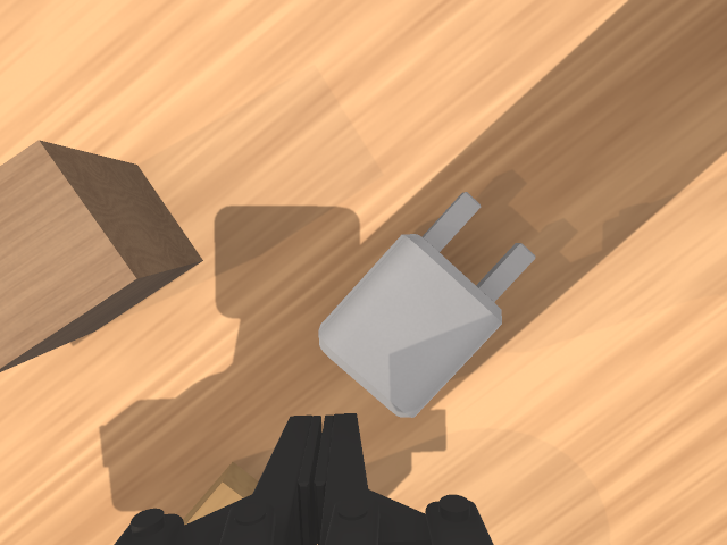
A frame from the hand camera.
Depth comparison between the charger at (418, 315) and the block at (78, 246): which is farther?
The charger
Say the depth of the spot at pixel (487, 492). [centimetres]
16.3cm
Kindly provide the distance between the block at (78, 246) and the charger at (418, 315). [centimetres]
8.3cm
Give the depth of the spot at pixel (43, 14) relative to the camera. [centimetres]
14.4cm
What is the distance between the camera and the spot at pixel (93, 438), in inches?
6.2in
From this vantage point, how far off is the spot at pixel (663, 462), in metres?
0.163m
